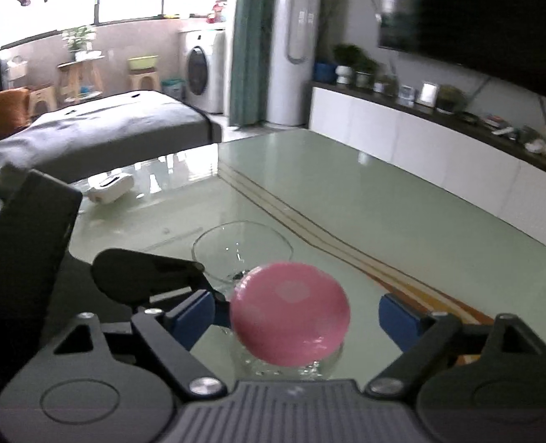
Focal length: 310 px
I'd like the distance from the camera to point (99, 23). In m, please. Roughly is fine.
2.7

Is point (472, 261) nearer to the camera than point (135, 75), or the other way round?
point (472, 261)

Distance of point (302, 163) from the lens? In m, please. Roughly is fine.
0.7

